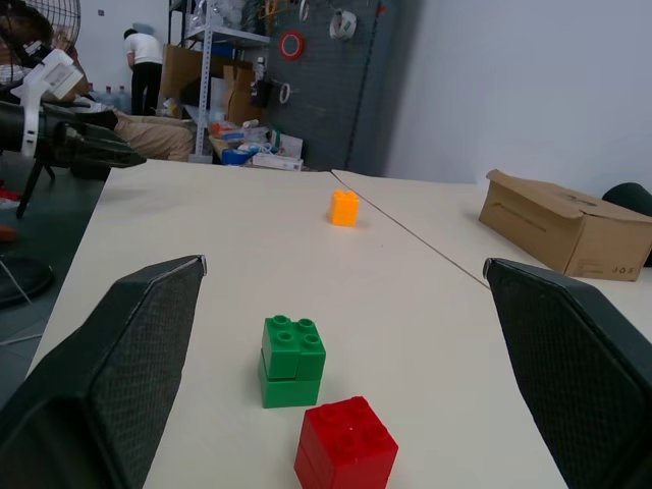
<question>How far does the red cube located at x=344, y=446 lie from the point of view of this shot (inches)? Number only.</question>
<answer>6.4</answer>
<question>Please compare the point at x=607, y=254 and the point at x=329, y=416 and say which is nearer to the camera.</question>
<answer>point at x=329, y=416</answer>
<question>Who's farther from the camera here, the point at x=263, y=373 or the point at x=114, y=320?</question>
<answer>point at x=263, y=373</answer>
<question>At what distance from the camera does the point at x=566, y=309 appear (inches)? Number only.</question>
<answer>2.7</answer>
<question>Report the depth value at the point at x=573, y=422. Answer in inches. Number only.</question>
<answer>2.6</answer>
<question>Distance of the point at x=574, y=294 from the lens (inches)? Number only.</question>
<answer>2.8</answer>
